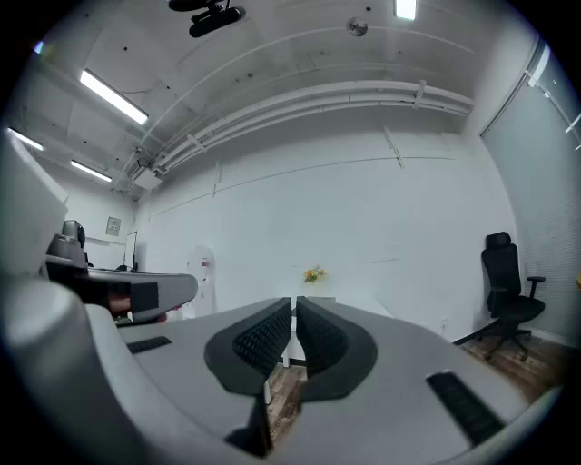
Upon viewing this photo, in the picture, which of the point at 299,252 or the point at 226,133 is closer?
the point at 299,252

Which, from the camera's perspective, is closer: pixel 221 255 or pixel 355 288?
pixel 355 288

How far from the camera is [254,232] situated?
1498 millimetres

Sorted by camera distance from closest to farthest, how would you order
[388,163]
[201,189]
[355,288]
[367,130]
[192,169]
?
1. [355,288]
2. [388,163]
3. [367,130]
4. [201,189]
5. [192,169]

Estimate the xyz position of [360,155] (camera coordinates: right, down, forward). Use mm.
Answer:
(741, -848, 1355)

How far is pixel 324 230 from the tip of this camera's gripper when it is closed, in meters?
1.223

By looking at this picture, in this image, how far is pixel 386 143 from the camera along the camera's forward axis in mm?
1305

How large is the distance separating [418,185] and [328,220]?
1062 millimetres

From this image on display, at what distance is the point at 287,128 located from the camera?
5.695 ft

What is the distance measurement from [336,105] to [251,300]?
235.2 cm

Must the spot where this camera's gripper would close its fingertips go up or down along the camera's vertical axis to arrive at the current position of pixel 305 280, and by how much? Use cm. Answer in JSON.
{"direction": "down", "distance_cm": 36.9}

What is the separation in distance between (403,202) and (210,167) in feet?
9.116

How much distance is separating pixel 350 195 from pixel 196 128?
2352 millimetres

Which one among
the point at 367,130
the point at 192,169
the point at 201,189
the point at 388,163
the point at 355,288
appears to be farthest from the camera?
the point at 192,169

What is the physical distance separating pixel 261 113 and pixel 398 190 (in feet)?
5.751

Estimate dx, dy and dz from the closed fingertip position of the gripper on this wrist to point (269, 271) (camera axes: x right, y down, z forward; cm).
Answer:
(-25.4, 35.3, 125.5)

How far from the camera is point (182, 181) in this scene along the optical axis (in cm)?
222.1

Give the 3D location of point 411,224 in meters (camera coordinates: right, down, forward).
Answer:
(1.104, -0.061, 1.078)

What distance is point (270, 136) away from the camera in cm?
178.1

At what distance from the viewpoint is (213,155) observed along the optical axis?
2.081m

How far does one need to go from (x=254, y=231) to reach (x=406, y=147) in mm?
2055

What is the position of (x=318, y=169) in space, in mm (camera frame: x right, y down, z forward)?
(260, -688, 1452)

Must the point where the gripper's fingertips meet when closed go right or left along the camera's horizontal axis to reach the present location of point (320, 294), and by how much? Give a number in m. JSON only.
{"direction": "right", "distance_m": 0.236}

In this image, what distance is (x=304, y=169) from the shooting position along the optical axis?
4.915 feet

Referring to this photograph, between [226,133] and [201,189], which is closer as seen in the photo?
[226,133]

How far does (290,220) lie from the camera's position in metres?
1.411

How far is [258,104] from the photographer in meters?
1.202
